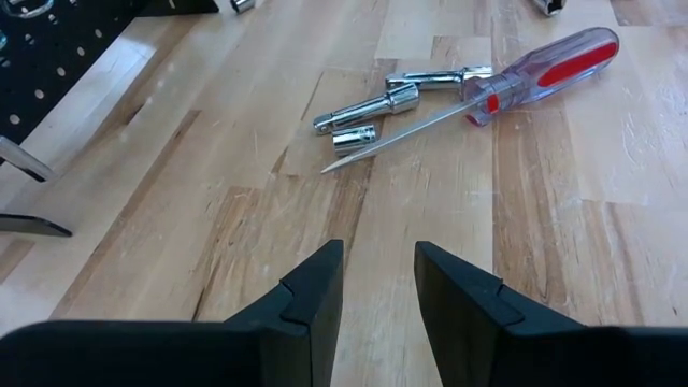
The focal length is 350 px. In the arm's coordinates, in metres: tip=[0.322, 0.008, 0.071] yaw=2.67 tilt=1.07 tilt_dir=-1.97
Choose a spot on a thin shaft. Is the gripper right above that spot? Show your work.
Thin shaft: pixel (404, 133)
Where the gripper would land: (388, 330)
Error right in the image ≈ 0.020 m
Error up in the image ≈ 0.118 m
Image right, in the arm's axes = (cos(yaw), sin(yaw)) = (cos(2.67), sin(2.67)) = (-0.891, 0.454)
Image up, in the arm's axes = (-sin(yaw), cos(yaw)) = (-0.454, -0.891)
Move = error right · image right + error up · image up = 0.020 · (-0.891, 0.454) + 0.118 · (-0.454, -0.891) = (-0.071, -0.096) m
Target = tip + move = (0.322, 0.008) + (-0.071, -0.096) = (0.251, -0.088) m
Distance to move = √((-0.071)² + (-0.096)²) = 0.119 m
Lined up (within 0.02 m)? 0.119 ≥ 0.02, so no
